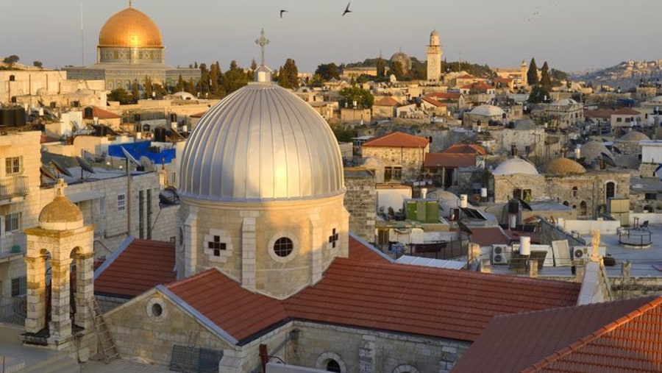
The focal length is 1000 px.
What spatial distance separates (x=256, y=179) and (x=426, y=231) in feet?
50.3

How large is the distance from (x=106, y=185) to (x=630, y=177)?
3147cm

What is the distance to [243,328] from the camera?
2122 centimetres

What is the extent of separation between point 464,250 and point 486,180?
22645 mm

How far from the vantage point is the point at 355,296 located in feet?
74.2

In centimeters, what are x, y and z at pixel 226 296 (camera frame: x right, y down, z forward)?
(-233, 243, 2211)

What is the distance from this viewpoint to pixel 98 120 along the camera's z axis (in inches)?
2776

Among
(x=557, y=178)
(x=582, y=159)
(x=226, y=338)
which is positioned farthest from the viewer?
(x=582, y=159)

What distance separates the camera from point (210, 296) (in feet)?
71.4

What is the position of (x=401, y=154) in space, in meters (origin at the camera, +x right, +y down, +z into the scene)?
(4.69, -2.14, 65.81)

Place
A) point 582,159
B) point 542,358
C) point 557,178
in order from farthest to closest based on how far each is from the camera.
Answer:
point 582,159 > point 557,178 > point 542,358

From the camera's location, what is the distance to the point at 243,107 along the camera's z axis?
23516 millimetres

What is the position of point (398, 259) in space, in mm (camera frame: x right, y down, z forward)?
(1939, 2098, 28672)

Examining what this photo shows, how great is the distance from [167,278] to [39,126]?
88.5 feet

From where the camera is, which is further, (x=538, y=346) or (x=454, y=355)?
(x=454, y=355)

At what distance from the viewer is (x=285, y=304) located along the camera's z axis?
899 inches

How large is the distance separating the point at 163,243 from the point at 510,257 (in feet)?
35.3

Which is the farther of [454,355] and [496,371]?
[454,355]

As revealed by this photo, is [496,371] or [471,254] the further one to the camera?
[471,254]

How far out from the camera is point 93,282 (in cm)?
2247

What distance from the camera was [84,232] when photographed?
21688 mm

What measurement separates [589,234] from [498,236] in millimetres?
3405

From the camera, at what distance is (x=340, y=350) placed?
22016 mm
